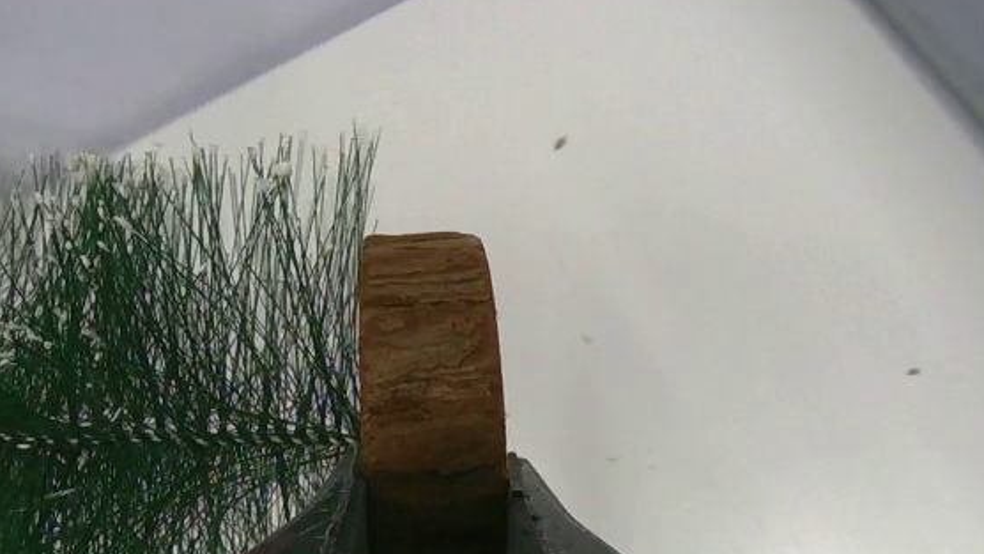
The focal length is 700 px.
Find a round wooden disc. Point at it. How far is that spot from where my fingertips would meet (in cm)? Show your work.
Where the fingertips would meet: at (446, 473), depth ≈ 14.9 cm
Round wooden disc: at (434, 367), depth ≈ 12.7 cm
Ahead = object depth - fingertip depth = 12.7 - 14.9 = -2.2 cm
Right of the fingertips ≈ -0.2 cm
Down from the fingertips ≈ -2.2 cm
Distance = sqrt(ahead^2 + right^2 + down^2) = sqrt((-2.2)^2 + (-0.2)^2 + (-2.2)^2) = 3.1 cm
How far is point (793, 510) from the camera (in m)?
0.343
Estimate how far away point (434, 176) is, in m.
0.454
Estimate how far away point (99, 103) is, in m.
0.492
